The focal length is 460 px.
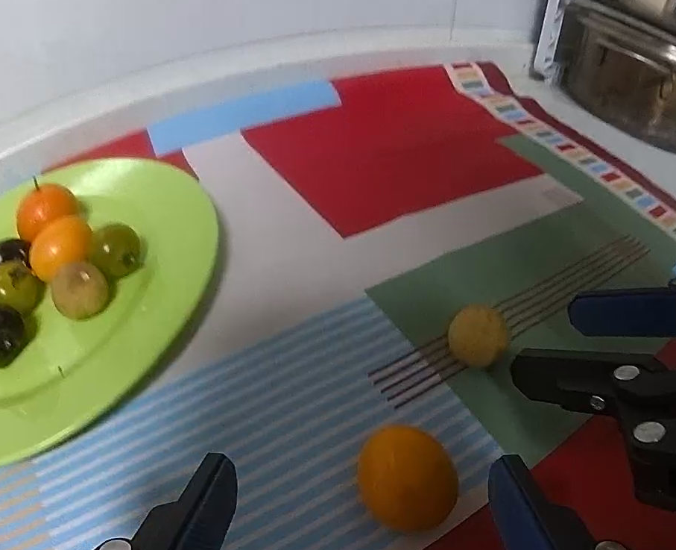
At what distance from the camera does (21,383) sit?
0.167 m

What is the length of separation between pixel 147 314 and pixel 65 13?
0.783ft

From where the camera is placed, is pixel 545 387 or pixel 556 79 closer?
pixel 545 387

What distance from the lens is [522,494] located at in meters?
0.086

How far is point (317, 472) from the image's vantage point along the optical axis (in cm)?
14.9

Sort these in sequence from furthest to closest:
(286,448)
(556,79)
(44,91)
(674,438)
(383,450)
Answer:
(556,79) → (44,91) → (286,448) → (383,450) → (674,438)

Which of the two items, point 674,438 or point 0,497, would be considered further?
point 0,497

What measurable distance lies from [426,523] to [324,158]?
24.2cm

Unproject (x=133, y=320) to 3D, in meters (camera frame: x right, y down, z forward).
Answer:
(-0.089, 0.017, 0.185)

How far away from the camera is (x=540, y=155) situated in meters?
0.332

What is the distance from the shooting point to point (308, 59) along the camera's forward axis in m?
0.358

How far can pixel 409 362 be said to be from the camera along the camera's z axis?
0.606 ft

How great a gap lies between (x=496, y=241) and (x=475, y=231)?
0.013 metres

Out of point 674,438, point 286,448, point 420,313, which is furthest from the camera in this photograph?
point 420,313

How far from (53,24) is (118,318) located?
0.750 ft

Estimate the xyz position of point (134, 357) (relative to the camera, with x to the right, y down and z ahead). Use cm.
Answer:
(-8.0, 3.0, 16.5)

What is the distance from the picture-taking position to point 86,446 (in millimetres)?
152

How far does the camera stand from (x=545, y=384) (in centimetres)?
13.2

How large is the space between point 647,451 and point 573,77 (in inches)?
19.62

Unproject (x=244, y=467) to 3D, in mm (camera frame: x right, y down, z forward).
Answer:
(-34, 67, 150)

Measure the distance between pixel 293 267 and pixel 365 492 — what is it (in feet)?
0.406

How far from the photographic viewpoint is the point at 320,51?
1.192 feet

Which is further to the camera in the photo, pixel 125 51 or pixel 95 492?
pixel 125 51
